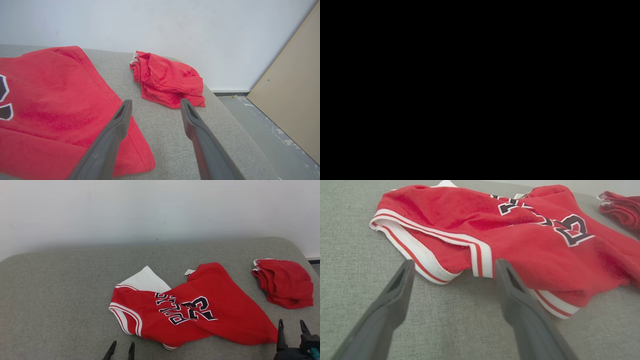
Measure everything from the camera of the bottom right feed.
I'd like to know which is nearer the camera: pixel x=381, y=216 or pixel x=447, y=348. Pixel x=447, y=348.
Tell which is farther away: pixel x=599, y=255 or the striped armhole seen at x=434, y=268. Pixel x=599, y=255.
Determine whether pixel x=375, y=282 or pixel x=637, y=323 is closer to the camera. Pixel x=375, y=282.
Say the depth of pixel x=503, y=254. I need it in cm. 17.2 cm.
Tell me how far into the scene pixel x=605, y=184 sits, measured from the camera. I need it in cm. 82.8 cm.
